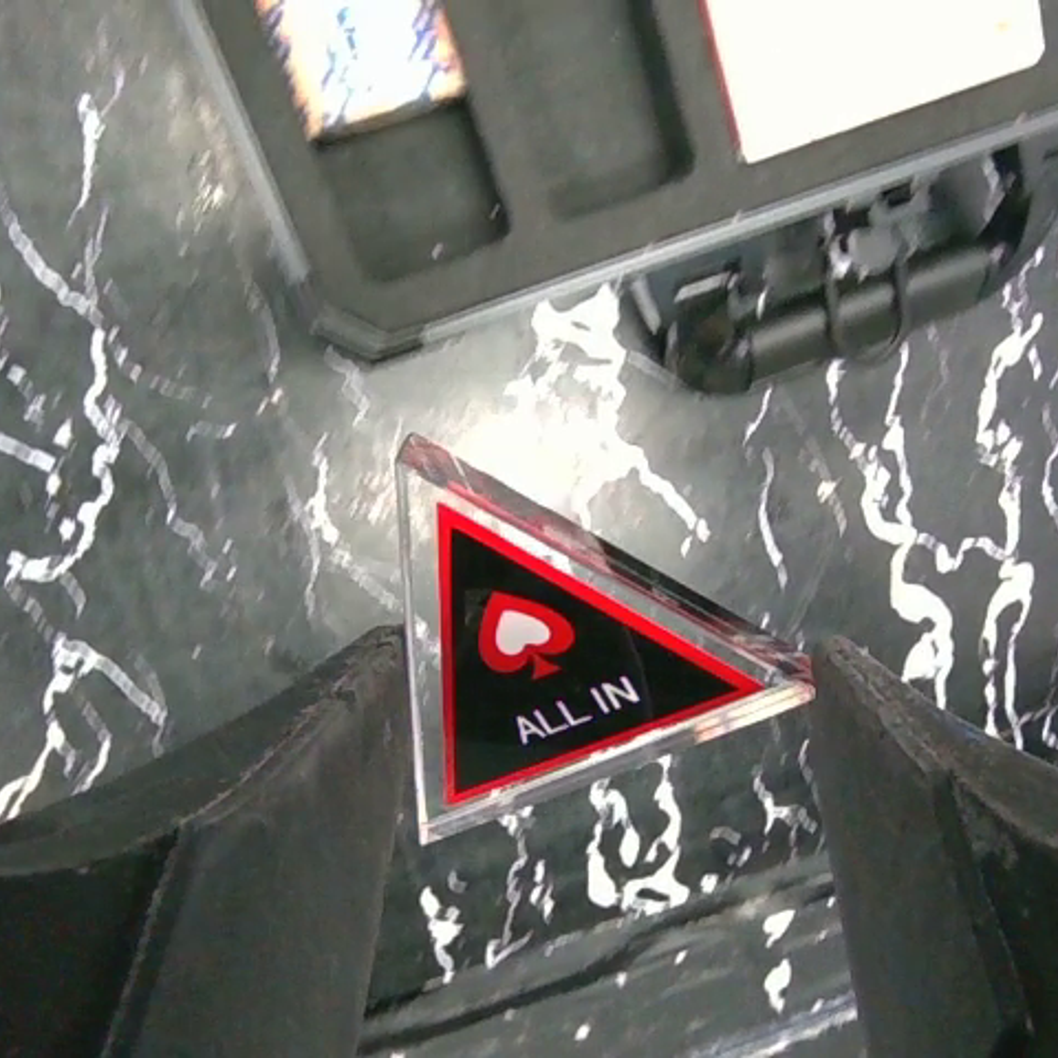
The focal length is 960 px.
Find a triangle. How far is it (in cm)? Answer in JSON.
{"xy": [585, 671], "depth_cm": 14.2}
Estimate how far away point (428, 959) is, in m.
0.37
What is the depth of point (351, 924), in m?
0.11
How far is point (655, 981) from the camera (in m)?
0.41
